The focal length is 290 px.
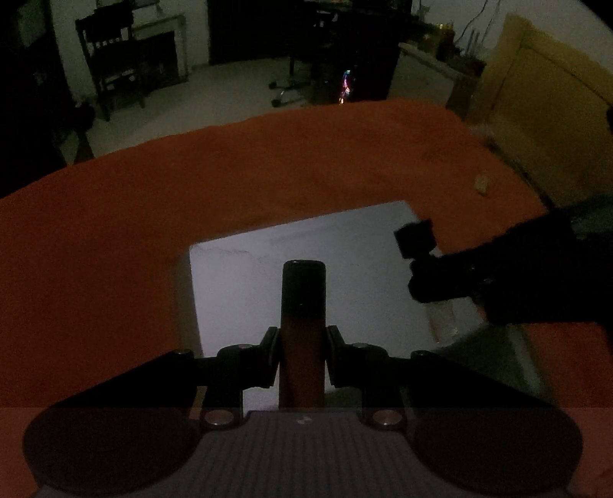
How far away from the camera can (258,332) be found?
334mm

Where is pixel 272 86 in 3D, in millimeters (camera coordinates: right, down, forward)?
(-242, -1346, 1838)

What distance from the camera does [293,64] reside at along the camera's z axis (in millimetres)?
1825

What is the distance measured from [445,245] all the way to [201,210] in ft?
1.358

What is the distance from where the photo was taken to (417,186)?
0.531m

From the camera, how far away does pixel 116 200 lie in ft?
1.485

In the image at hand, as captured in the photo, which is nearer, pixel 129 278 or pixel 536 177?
pixel 129 278

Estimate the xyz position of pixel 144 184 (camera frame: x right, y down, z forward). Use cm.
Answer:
(-31.3, -15.9, 48.0)

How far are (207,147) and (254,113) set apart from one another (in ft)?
4.260

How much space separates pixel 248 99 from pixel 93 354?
196.9 centimetres

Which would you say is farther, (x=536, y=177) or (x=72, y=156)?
(x=72, y=156)

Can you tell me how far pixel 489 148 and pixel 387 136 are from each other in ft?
1.242

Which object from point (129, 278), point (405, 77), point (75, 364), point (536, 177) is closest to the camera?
point (75, 364)

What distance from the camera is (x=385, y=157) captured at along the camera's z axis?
579 millimetres

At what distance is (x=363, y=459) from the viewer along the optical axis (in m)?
0.045

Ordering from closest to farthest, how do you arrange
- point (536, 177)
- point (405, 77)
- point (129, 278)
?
point (129, 278) → point (536, 177) → point (405, 77)

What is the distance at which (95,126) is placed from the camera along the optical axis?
5.274 ft

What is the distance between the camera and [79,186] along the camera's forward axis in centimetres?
47.2

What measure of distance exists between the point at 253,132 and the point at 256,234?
32.2 centimetres

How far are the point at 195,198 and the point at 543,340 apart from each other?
2.152 ft

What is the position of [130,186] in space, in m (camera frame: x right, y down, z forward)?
(-0.345, -0.157, 0.476)

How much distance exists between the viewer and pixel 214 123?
1560 mm

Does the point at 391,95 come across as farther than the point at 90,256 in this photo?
Yes
